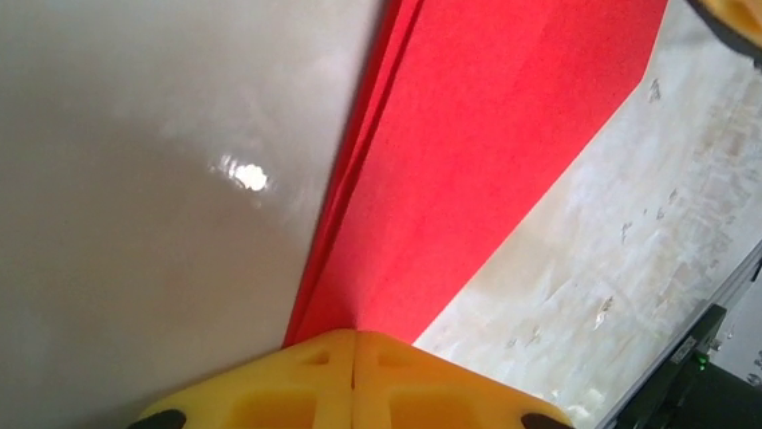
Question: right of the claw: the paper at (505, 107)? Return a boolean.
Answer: True

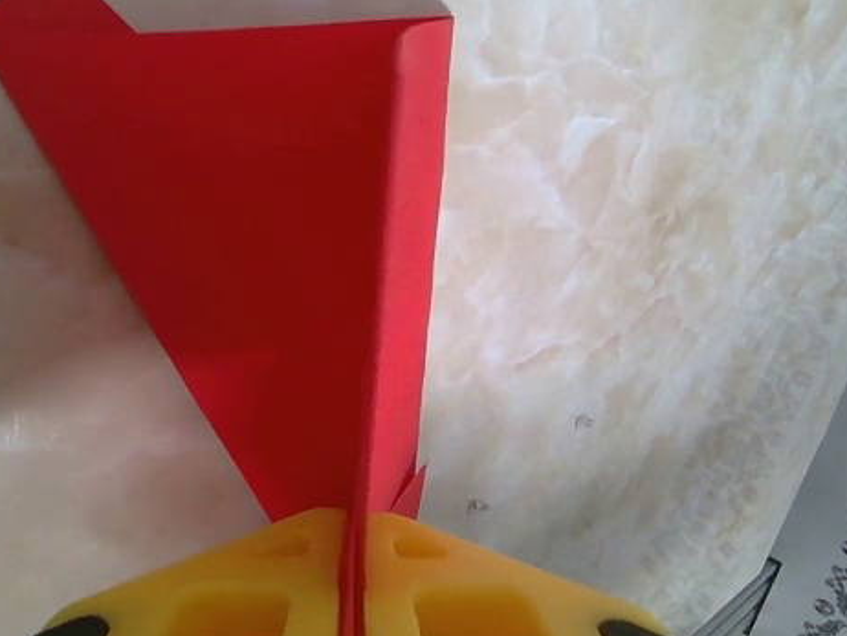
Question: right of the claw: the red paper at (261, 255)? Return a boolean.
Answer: False

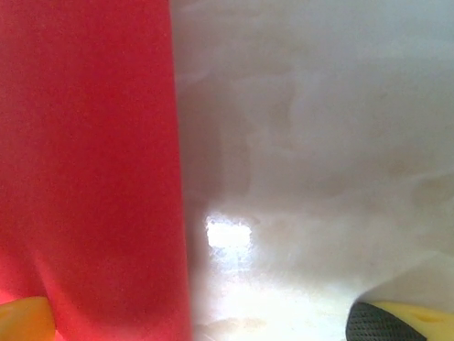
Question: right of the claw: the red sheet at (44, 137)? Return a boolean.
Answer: False

